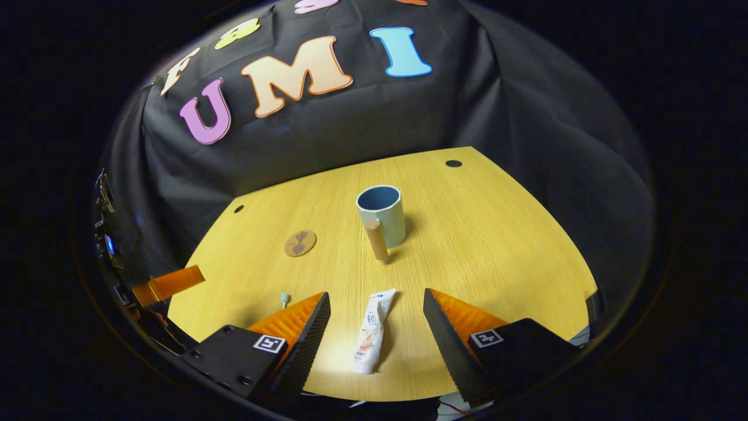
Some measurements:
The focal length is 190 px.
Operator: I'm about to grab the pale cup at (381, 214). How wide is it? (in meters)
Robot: 0.068 m.
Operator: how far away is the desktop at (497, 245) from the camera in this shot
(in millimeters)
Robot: 277 mm.
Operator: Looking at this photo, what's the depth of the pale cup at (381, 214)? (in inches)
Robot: 11.2 in.
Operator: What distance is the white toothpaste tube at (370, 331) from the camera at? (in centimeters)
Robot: 20.1 cm.
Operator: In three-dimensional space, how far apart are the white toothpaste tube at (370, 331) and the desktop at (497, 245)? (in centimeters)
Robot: 25.8 cm.
